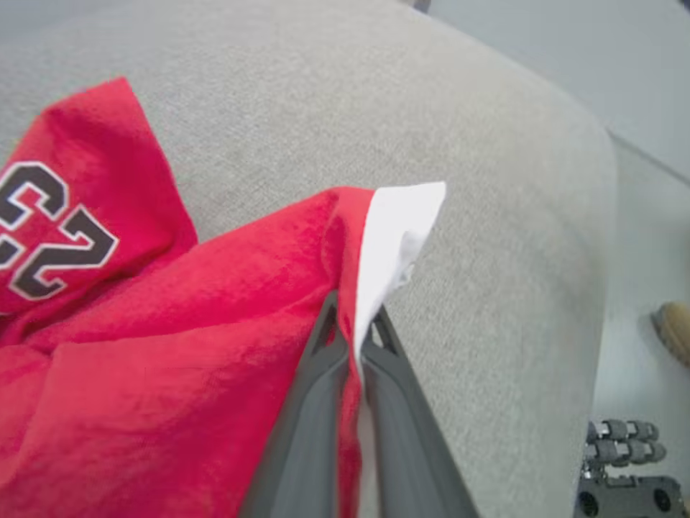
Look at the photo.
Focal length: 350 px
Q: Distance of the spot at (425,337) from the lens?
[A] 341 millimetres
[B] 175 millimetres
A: B
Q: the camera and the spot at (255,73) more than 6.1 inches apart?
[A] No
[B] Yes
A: B
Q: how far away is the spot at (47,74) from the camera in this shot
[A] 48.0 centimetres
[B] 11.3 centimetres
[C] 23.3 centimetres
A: C
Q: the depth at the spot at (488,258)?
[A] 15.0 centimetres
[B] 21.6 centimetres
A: B
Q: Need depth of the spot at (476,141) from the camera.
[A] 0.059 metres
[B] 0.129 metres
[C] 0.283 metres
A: C
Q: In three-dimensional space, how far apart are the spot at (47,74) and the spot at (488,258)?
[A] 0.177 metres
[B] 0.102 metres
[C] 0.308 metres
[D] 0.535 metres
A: C
